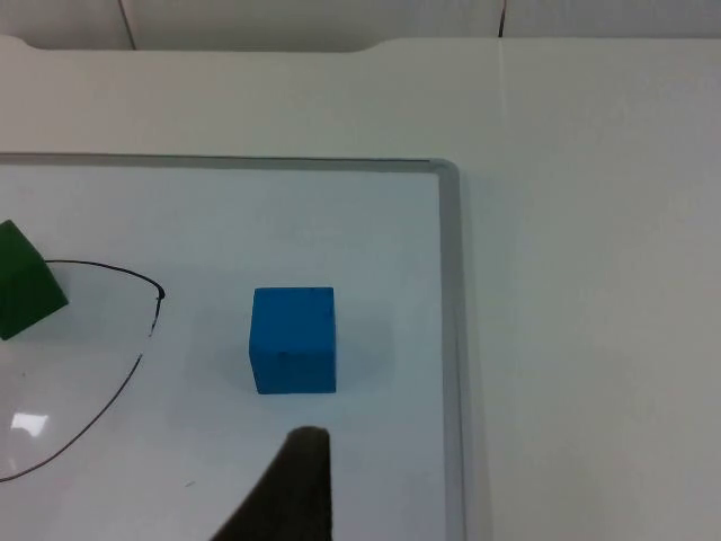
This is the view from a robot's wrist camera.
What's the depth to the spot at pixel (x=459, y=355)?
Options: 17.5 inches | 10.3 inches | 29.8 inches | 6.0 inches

17.5 inches

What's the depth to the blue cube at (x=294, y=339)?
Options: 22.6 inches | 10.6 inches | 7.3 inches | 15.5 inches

15.5 inches

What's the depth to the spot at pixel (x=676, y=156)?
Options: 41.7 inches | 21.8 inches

21.8 inches

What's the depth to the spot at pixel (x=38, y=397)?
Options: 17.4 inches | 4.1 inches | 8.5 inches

17.4 inches

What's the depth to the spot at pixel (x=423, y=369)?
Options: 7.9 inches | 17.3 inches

17.3 inches

